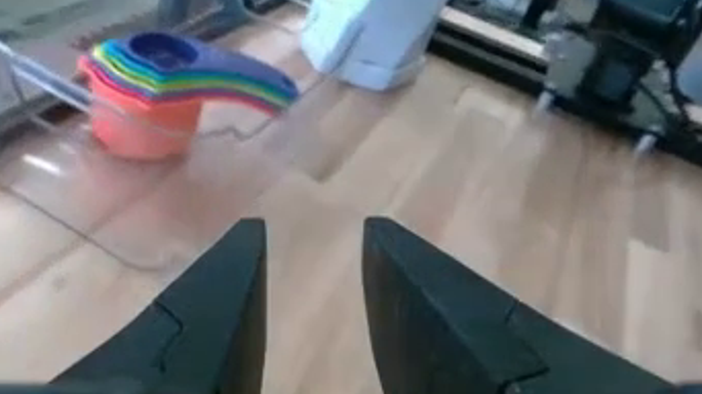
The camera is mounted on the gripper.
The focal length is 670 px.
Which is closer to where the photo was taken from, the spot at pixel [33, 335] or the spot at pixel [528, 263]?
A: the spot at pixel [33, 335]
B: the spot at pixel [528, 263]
A
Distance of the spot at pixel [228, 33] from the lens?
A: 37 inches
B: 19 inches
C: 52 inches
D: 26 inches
D
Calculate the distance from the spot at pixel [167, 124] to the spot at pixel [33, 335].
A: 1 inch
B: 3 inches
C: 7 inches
C
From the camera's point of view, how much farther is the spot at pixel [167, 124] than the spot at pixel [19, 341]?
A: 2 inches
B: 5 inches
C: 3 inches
B
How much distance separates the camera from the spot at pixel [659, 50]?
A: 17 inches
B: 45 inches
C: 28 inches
C
